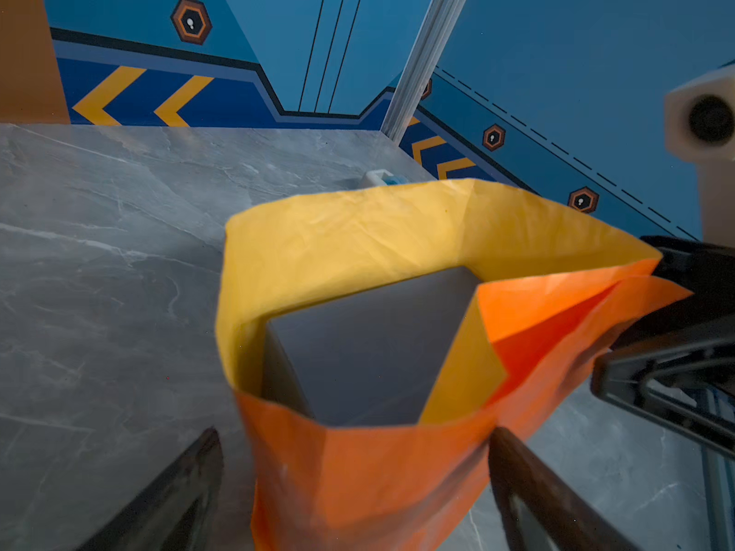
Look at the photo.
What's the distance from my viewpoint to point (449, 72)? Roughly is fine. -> The camera is 65 cm from point (449, 72).
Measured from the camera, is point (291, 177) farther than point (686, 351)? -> Yep.
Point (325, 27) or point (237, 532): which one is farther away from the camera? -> Farther: point (325, 27)
